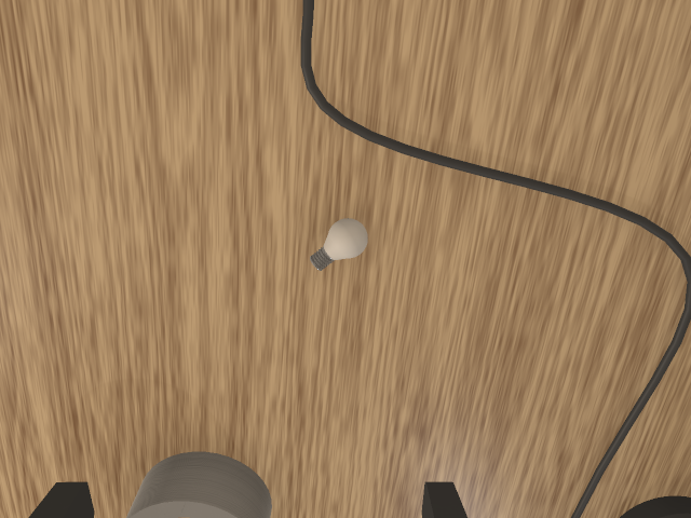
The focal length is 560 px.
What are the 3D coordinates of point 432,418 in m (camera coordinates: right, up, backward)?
(0.065, -0.119, -0.417)

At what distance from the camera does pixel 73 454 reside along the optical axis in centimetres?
43.6

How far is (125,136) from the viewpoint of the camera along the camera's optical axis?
0.334 meters

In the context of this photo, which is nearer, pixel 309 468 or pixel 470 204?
pixel 470 204

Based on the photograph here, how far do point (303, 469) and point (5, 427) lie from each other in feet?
0.756

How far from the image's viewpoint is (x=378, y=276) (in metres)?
0.370

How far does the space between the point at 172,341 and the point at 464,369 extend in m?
0.209

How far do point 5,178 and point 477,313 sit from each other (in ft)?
1.034

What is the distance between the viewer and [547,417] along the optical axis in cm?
41.5

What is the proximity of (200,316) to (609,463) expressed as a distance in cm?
32.6

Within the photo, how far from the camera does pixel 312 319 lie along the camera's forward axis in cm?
38.4

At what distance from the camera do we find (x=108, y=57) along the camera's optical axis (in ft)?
1.038

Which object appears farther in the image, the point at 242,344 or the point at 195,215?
the point at 242,344

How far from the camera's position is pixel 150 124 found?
1.087 feet

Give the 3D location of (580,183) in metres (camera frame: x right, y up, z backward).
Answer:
(0.144, 0.046, -0.342)

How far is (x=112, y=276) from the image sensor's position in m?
0.373

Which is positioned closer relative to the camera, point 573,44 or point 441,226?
point 573,44
